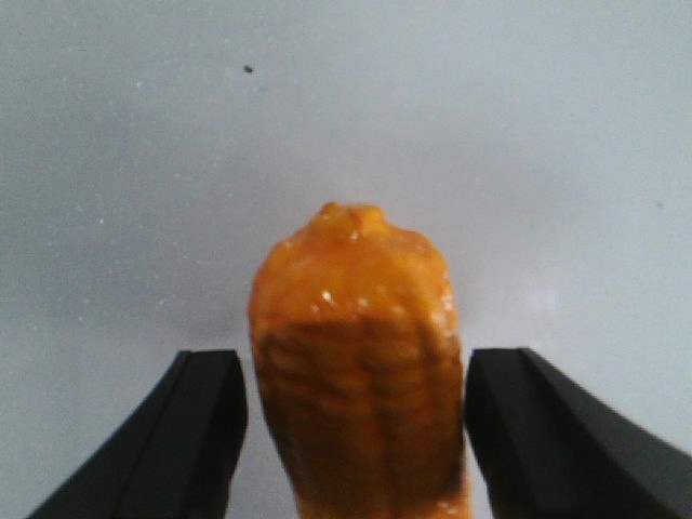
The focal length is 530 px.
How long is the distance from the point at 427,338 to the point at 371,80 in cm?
6.3

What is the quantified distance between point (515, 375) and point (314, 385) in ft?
0.125

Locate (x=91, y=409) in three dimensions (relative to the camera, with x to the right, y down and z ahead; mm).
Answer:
(-65, 42, 140)

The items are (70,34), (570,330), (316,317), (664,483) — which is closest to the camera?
(664,483)

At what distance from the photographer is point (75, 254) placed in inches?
5.12

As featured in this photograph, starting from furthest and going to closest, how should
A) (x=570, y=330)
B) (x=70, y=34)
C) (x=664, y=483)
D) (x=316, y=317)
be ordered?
1. (x=570, y=330)
2. (x=70, y=34)
3. (x=316, y=317)
4. (x=664, y=483)

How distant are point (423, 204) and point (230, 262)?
0.164 feet

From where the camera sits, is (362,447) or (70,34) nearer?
(362,447)

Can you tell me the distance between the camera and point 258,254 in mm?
133

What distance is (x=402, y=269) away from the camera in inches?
3.88

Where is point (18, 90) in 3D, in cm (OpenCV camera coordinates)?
(-7.3, -3.5, 12.1)

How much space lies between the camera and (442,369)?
10.0cm

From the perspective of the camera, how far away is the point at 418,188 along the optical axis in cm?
13.2

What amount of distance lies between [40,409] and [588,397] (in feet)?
0.426

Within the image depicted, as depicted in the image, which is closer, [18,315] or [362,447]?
[362,447]

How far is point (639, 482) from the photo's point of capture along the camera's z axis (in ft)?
0.224

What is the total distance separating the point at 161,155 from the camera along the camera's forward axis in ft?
0.414

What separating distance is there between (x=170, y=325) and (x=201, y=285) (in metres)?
0.013

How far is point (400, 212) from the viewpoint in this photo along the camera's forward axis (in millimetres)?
132

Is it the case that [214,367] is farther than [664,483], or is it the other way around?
[214,367]

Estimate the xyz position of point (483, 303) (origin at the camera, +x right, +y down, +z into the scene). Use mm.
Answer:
(37, 15, 140)

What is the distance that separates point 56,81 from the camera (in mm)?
121

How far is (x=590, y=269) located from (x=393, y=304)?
7.2cm
